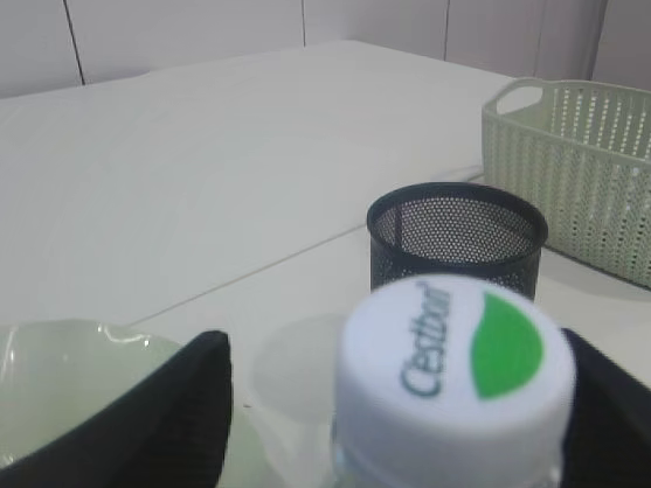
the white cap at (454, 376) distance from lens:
78 mm
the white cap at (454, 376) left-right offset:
9 mm right
